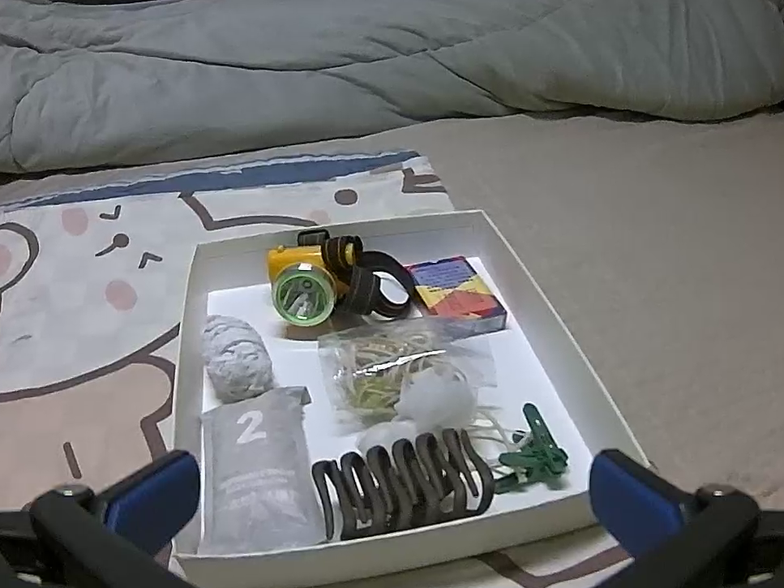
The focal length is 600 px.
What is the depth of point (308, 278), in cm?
45.7
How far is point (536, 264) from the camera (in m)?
0.596
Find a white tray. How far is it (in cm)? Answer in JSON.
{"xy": [582, 376], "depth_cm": 40.0}
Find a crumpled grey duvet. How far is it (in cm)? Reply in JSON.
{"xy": [266, 52], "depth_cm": 78.4}
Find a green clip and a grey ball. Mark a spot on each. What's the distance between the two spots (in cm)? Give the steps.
Green clip: at (533, 453), depth ≈ 36.4 cm
Grey ball: at (237, 358), depth ≈ 41.1 cm
Difference across the image ≈ 20.5 cm
Depth difference = 41.1 − 36.4 = 4.7 cm
Straight-line distance = √(difference across the image² + depth difference²) = √(20.5² + 4.7²) = 21.0 cm
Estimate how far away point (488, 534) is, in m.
0.312
